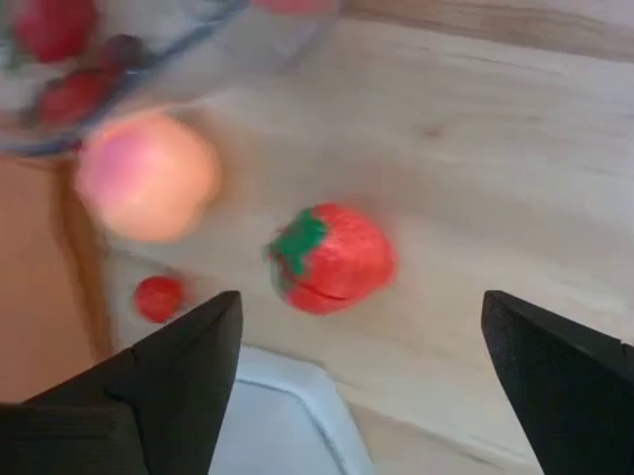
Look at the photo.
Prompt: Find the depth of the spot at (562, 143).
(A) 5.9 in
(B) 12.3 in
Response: A

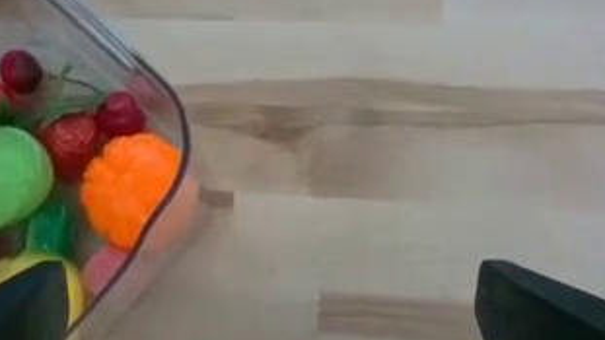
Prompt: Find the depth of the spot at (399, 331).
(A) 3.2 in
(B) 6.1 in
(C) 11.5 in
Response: C

